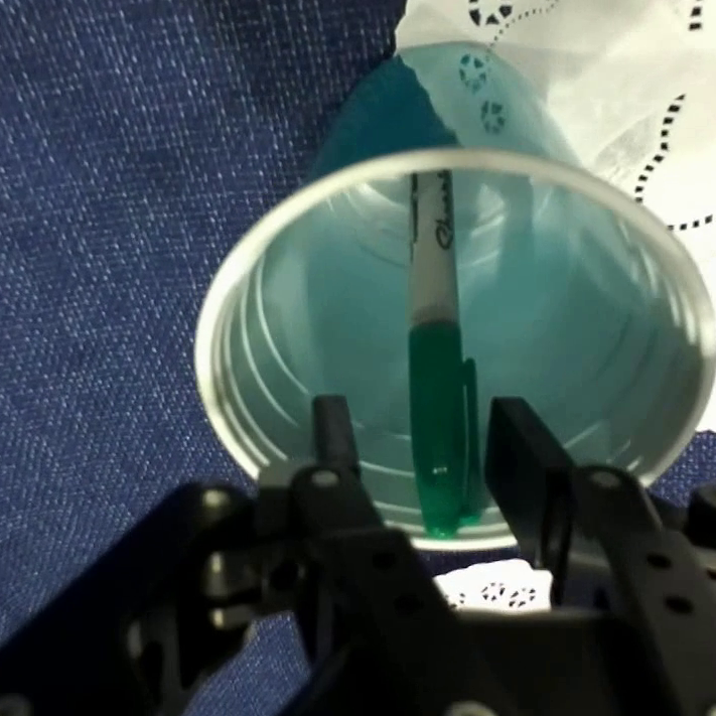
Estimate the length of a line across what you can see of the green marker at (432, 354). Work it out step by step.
Actual size ≈ 1.2 cm
Opposite edges: (408, 355), (462, 353)
Apparent size = sqrt((462 - 408)^2 + (355 - 353)^2) = 54 px
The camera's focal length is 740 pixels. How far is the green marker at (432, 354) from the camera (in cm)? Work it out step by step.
Distance from the camera = focal length * actual size / apparent size = 740 * 1.2 / 54 = 16.4 cm
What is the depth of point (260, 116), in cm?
23.7
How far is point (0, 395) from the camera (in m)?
0.318
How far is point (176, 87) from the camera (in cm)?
23.5
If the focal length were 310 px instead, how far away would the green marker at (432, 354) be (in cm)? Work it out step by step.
Distance from the camera = focal length * actual size / apparent size = 310 * 1.2 / 54 = 6.9 cm
